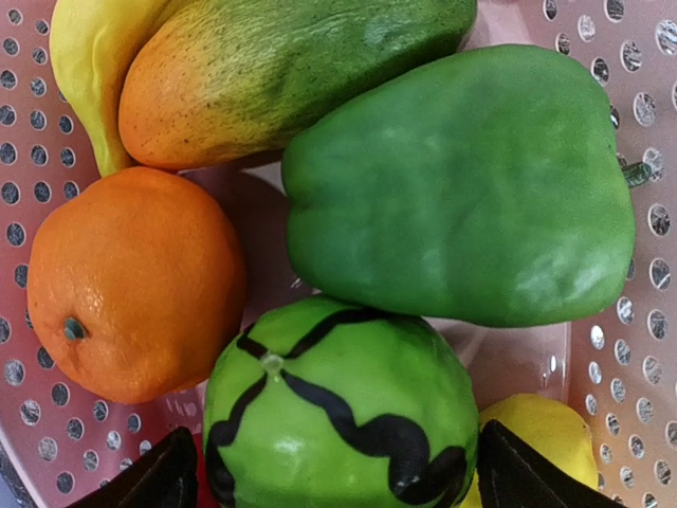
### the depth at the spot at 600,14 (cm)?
Along the camera's viewing axis, the spot at 600,14 is 6.6 centimeters out.

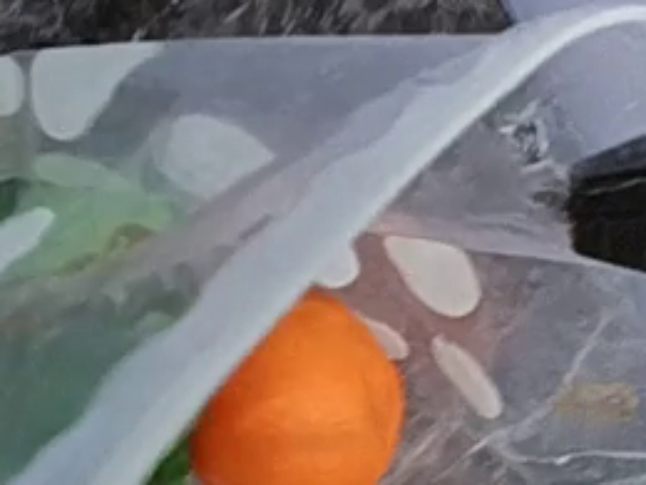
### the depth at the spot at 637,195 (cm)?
Along the camera's viewing axis, the spot at 637,195 is 12.9 centimeters out.

